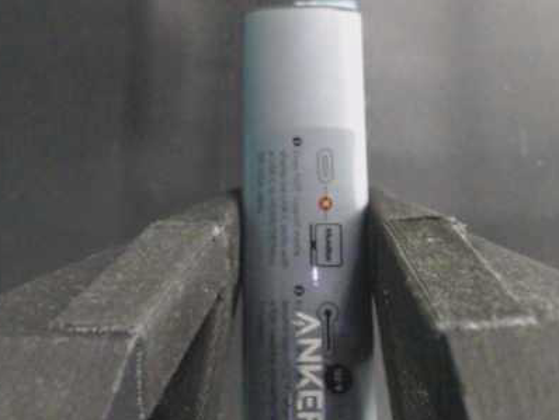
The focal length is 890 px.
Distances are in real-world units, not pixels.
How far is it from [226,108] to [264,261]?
7.8cm

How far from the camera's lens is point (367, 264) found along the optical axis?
0.472ft

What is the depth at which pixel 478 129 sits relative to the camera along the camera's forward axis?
217 mm

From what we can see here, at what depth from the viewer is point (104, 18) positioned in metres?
0.206

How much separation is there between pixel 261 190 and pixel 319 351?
27 millimetres

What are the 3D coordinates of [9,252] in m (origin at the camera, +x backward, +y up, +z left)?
(-0.211, -0.010, 0.063)

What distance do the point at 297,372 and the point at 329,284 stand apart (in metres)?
0.014

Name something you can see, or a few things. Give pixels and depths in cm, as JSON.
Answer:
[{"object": "slim grey metal hub", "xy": [301, 264], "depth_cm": 14.0}]

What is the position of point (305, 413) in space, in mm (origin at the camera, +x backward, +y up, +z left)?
(-138, -31, -4)

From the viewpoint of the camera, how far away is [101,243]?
212 millimetres

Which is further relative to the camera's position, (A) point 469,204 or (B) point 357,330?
(A) point 469,204

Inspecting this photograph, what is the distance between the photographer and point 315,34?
0.479 feet

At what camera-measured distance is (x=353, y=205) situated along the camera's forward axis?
143 millimetres

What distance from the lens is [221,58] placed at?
21.2 cm

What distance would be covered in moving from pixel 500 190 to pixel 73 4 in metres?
0.111

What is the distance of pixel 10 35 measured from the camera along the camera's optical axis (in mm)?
205

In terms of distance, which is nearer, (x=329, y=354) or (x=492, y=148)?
(x=329, y=354)
